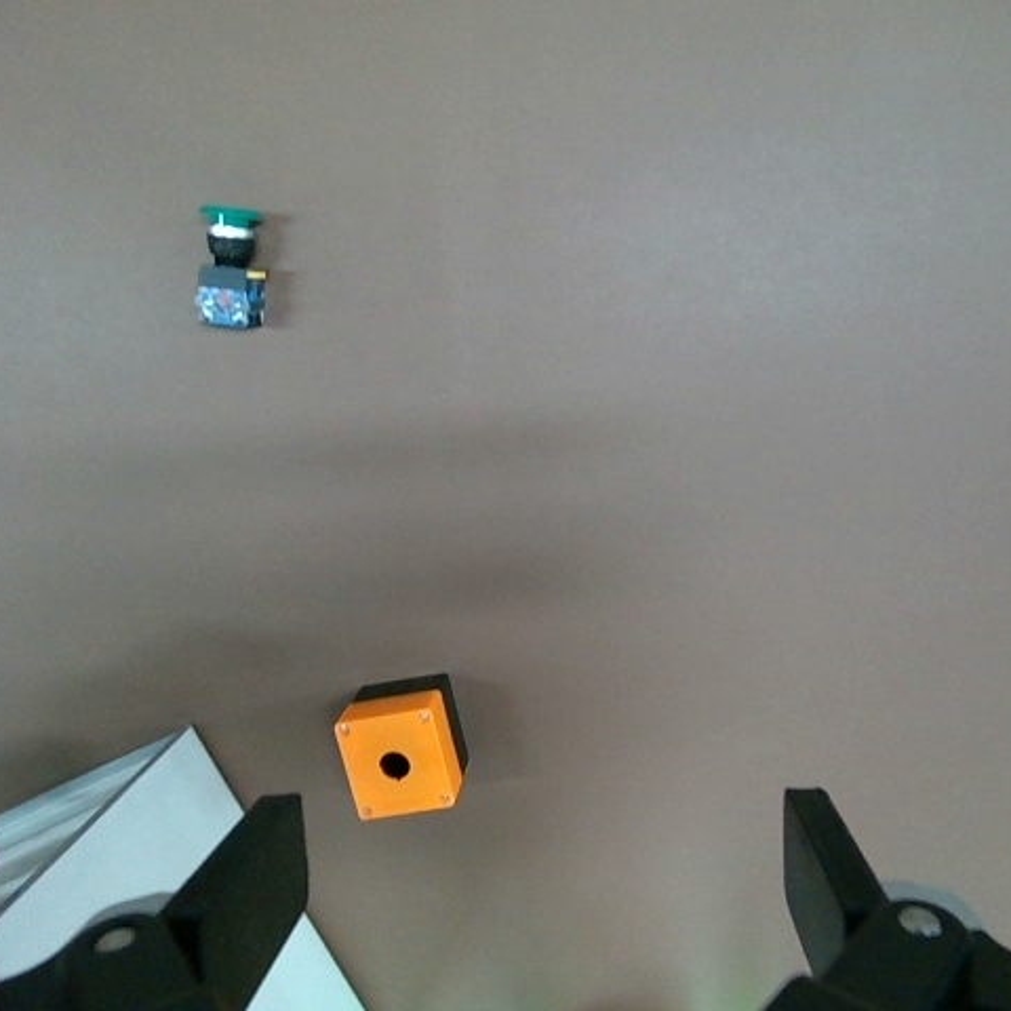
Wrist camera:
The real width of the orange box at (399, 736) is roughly 88 millimetres.
